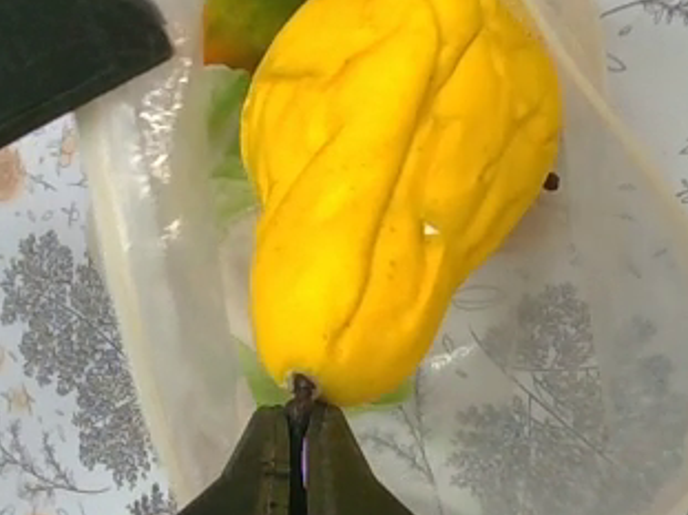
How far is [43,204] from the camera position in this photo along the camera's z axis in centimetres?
43.8

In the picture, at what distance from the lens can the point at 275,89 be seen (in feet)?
0.528

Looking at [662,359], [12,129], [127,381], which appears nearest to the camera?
[12,129]

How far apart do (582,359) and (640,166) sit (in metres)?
0.066

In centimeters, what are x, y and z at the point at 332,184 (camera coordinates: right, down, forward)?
(-0.2, -1.2, 14.6)

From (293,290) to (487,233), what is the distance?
40mm

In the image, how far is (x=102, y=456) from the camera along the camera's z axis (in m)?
0.398

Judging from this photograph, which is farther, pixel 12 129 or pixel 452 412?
pixel 452 412

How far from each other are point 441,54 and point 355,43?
0.015 metres

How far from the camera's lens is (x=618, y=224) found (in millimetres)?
292

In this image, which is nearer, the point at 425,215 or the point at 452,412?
the point at 425,215

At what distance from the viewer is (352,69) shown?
151 mm

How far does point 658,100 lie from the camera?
0.291 meters

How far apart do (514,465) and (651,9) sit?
159 mm

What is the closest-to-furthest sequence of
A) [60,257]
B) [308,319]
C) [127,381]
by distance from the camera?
[308,319] → [127,381] → [60,257]

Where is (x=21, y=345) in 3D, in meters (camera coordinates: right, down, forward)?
(-0.165, 0.045, 0.436)

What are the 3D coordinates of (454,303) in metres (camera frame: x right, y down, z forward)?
(0.040, 0.017, 0.318)

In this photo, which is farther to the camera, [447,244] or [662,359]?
[662,359]

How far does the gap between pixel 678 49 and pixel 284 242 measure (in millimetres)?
197

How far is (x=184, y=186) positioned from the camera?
178 mm

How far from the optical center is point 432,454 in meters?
0.315

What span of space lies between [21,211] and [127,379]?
0.117 metres

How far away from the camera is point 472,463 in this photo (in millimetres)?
307
